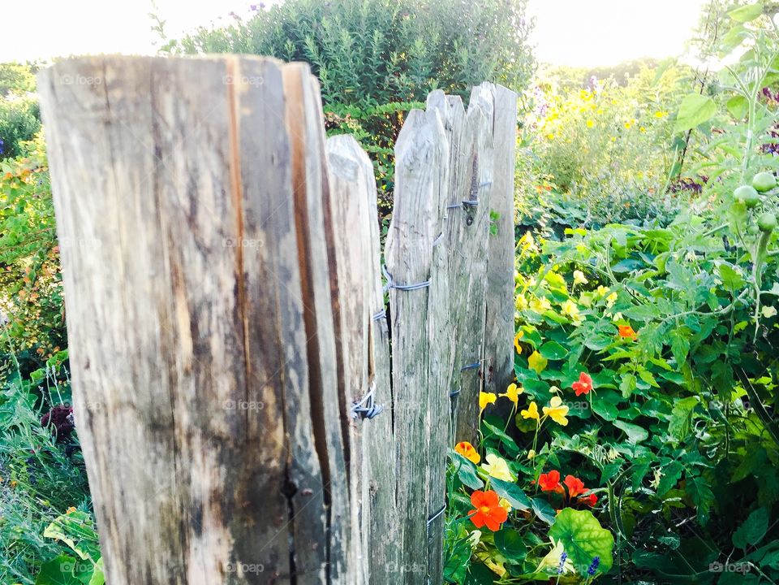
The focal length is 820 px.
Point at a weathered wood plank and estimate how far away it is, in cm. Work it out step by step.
Position in the image: (501, 244)
Endpoints: (497, 390), (504, 88)
Apparent size = sqrt((504 - 497)^2 + (390 - 88)^2) = 302 px
Physical size: about 75.0 cm
Depth = focal length * physical size / apparent size = 820 * 75.0 / 302 = 203.6 cm
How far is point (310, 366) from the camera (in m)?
0.952
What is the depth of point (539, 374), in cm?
205.0
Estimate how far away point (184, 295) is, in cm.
92.1
